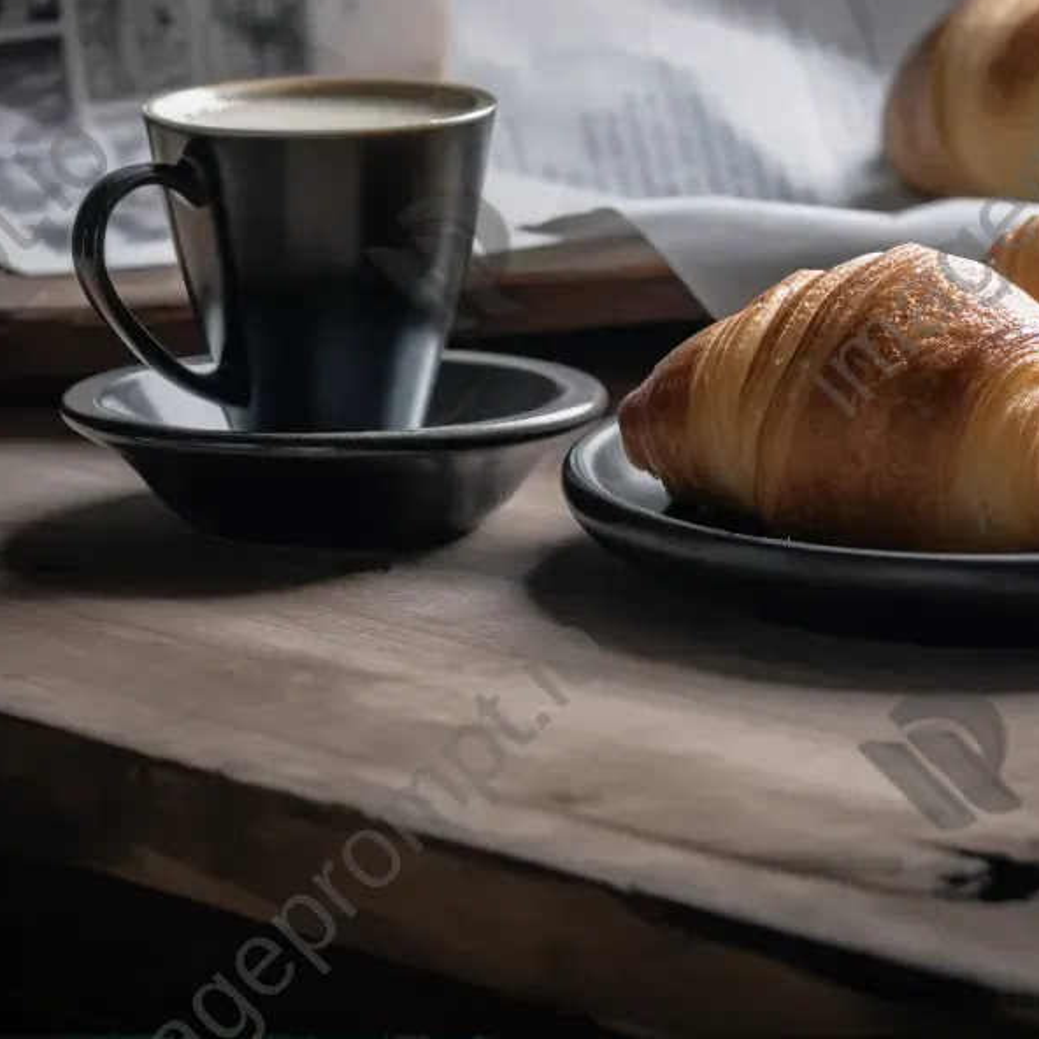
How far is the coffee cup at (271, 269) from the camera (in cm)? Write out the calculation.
Endpoints: (71, 255), (472, 255)
Physical span: about 9.2 cm
Span in the image = 472 - 71 = 401 px
Focal length: about 5470 px
Distance from the camera = focal length * physical span / span in the image = 5470 * 9.2 / 401 = 125.5 cm
